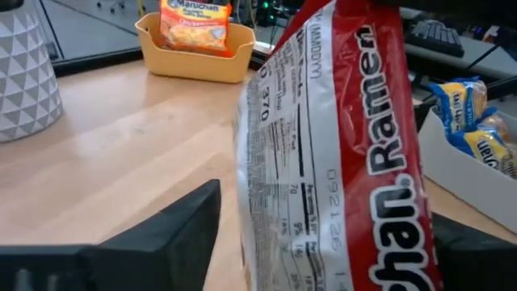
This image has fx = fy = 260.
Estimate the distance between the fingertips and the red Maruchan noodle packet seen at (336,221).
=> 1.7 in
